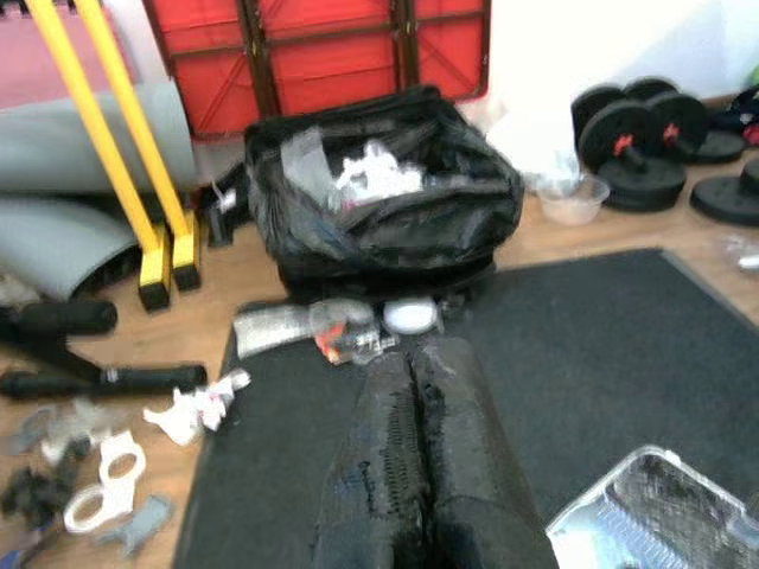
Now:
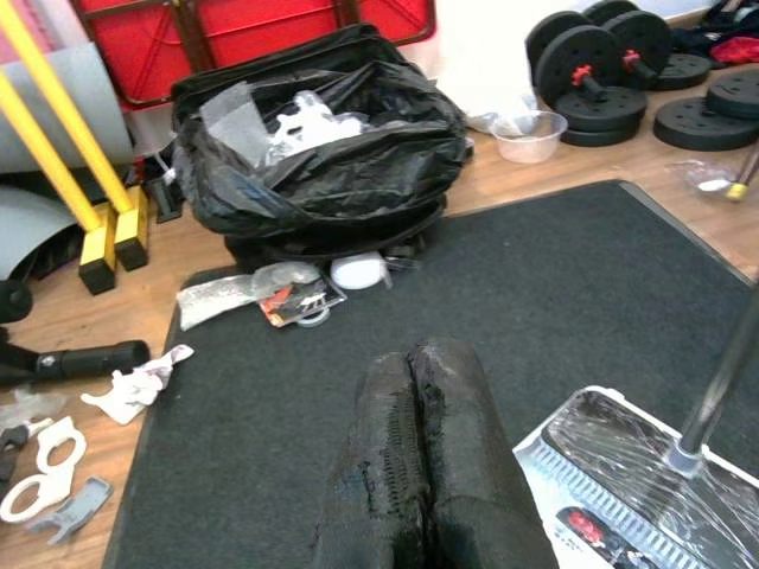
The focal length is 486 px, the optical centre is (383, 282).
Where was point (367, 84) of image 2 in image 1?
[429, 141]
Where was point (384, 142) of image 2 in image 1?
[449, 199]
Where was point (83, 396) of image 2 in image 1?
[144, 413]
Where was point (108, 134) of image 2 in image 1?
[177, 163]
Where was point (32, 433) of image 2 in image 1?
[95, 445]
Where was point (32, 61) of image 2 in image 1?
[122, 92]
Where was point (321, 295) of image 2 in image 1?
[376, 336]
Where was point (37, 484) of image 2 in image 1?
[100, 496]
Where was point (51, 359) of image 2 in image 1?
[115, 374]
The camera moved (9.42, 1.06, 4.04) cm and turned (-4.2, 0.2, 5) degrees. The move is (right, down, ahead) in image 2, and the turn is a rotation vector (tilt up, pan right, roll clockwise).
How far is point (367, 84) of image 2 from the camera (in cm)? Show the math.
In image 1: (429, 141)
Lens distortion: small
Corrected for the turn = (429, 141) rotated by (4.2, -0.2, -5) degrees = (414, 98)
Shift in x = 414 - 367 = 47 px
Pixels from centre = 414 - 383 = 31 px
Depth = (focal length × move right - pixels from centre × move ahead) / shift = (486 × 9.42 - 31 × 4.04) / 47 = (4578.12 - 125.24) / 47 = 4452.88 / 47 = 94.7 cm
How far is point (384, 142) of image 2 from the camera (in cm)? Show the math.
In image 1: (449, 199)
Lens distortion: small
Corrected for the turn = (449, 199) rotated by (4.2, -0.2, -5) degrees = (439, 156)
Shift in x = 439 - 384 = 55 px
Pixels from centre = 439 - 383 = 56 px
Depth = (focal length × move right - pixels from centre × move ahead) / shift = (486 × 9.42 - 56 × 4.04) / 55 = (4578.12 - 226.24) / 55 = 4351.88 / 55 = 79.1 cm
